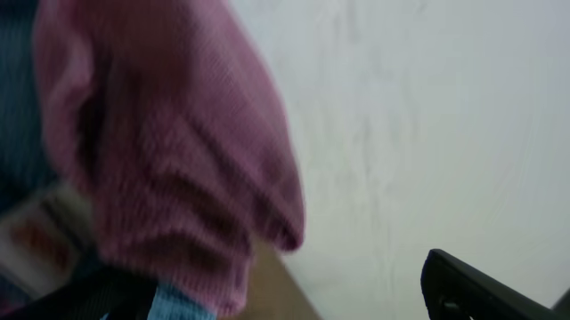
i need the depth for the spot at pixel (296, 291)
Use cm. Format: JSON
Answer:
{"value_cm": 53.1}
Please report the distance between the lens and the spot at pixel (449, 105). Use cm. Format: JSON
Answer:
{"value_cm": 21.8}
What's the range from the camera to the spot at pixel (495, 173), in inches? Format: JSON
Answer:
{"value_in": 10.1}
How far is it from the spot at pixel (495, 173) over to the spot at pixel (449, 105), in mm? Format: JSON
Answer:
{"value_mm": 91}
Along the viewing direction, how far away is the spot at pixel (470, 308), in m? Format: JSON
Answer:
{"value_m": 0.071}
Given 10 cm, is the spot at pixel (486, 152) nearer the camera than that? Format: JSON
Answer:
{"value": false}
